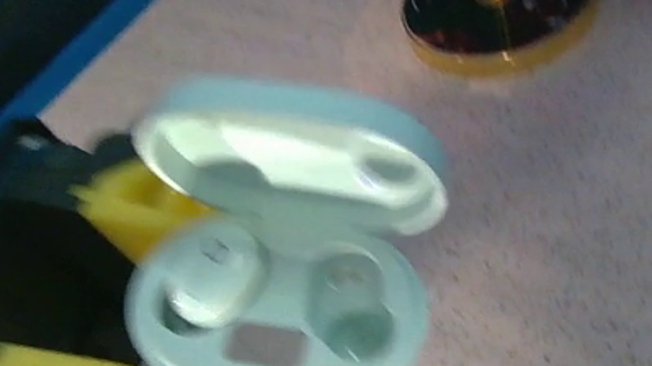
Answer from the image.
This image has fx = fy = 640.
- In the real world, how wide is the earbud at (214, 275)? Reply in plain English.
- The physical width of the earbud at (214, 275) comes out to 1.8 centimeters.
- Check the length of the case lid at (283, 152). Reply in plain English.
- The physical length of the case lid at (283, 152) comes to roughly 6.0 centimeters.
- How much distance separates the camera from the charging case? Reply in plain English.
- Relative to the camera, the charging case sits at a depth of 13.9 centimeters.
